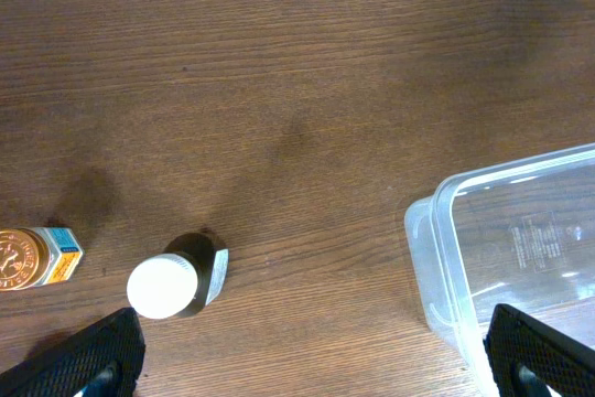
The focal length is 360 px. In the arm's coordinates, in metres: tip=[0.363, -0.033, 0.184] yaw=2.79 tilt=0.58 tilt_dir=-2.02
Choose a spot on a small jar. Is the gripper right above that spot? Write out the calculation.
Small jar: at (29, 257)
Going straight down, the gripper lands at: (300, 270)
Error right in the picture ≈ -0.172 m
Error up in the picture ≈ 0.010 m
Picture right, in the arm's axes = (cos(yaw), sin(yaw)) = (cos(2.79), sin(2.79)) = (-0.939, 0.344)
Picture up, in the arm's axes = (-sin(yaw), cos(yaw)) = (-0.344, -0.939)
Move = error right * picture right + error up * picture up = -0.172 * (-0.939, 0.344) + 0.010 * (-0.344, -0.939) = (0.158, -0.069) m
Goal = tip + move = (0.363, -0.033) + (0.158, -0.069) = (0.521, -0.102) m
Distance to move = sqrt(0.158^2 + (-0.069)^2) = 0.172 m
Lined up (within 0.02 m)? 0.172 >= 0.02, so no
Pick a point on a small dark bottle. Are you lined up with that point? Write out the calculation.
Small dark bottle: at (176, 280)
Going straight down, the gripper lands at: (300, 270)
Error right in the picture ≈ -0.063 m
Error up in the picture ≈ 0.003 m
Picture right, in the arm's axes = (cos(yaw), sin(yaw)) = (cos(2.79), sin(2.79)) = (-0.939, 0.344)
Picture up, in the arm's axes = (-sin(yaw), cos(yaw)) = (-0.344, -0.939)
Move = error right * picture right + error up * picture up = -0.063 * (-0.939, 0.344) + 0.003 * (-0.344, -0.939) = (0.058, -0.024) m
Goal = tip + move = (0.363, -0.033) + (0.058, -0.024) = (0.421, -0.057) m
Distance to move = sqrt(0.058^2 + (-0.024)^2) = 0.063 m
Lined up (within 0.02 m)? 0.063 >= 0.02, so no
